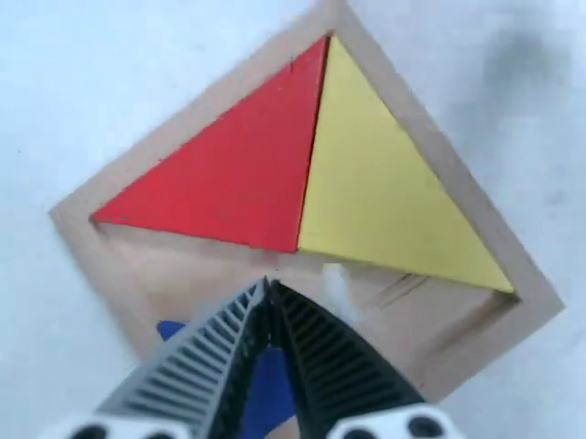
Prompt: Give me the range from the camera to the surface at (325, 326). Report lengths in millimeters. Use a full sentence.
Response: The surface at (325, 326) is at a depth of 105 millimeters.

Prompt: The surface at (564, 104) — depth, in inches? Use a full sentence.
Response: From the viewpoint of this photo, the surface at (564, 104) is 5.6 inches away.

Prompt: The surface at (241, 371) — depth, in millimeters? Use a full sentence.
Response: The distance between the lens and the surface at (241, 371) is 98 millimeters.

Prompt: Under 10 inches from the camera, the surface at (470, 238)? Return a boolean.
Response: True

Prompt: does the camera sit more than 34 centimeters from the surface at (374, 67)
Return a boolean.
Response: False

